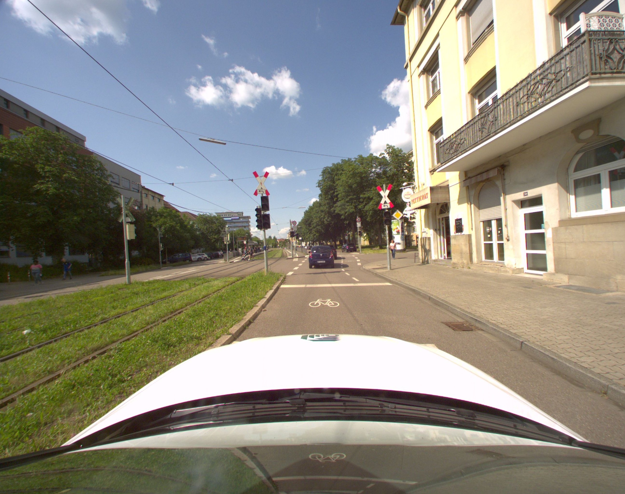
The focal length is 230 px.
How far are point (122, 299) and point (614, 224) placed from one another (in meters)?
13.4

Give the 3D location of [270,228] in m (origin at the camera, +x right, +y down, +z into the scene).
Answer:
(-2.33, -0.87, 11.81)

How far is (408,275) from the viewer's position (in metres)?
9.43

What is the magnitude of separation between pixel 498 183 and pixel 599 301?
17.0 feet

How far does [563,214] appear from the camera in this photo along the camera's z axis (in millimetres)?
6465

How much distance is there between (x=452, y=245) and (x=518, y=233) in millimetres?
3103

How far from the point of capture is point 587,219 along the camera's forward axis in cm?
578

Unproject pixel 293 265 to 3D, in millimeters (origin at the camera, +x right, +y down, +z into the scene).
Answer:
(-1811, 1520, 18079)

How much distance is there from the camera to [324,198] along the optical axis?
143 feet

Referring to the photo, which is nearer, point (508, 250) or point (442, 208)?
point (508, 250)

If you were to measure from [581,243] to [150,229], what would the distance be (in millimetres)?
42606

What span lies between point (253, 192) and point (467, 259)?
10.3 meters

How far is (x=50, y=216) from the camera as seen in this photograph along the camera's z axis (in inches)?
833

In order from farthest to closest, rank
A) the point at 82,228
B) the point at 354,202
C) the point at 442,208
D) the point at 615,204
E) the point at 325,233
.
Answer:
the point at 325,233 → the point at 354,202 → the point at 82,228 → the point at 442,208 → the point at 615,204

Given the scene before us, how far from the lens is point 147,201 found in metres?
59.6

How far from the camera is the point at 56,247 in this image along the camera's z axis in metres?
21.1

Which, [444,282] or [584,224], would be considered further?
[444,282]

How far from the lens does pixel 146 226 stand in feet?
111

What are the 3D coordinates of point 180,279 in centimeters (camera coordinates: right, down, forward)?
(-723, 180, 1243)

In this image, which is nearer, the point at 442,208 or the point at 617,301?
the point at 617,301

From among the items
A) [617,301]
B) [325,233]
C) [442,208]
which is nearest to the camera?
[617,301]

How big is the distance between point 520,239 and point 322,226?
1533 inches

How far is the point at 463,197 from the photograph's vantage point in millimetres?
10146
